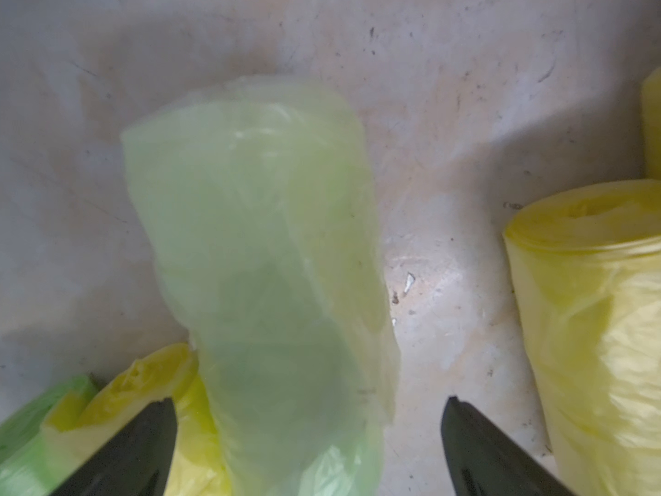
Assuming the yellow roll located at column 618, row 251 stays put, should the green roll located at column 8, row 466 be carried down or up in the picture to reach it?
up

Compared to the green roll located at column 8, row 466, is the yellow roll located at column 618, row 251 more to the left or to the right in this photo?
right

